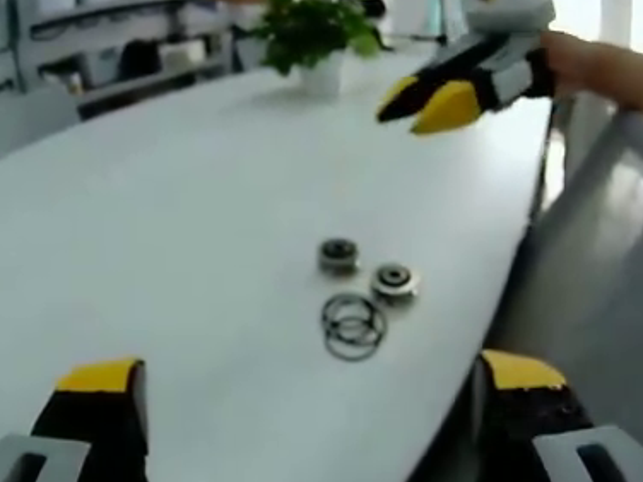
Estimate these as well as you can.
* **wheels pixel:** x=337, y=257
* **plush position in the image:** Can't see any plush.
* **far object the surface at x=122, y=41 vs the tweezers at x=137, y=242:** Can't see any tweezers.
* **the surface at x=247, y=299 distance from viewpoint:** 32.3 centimeters.
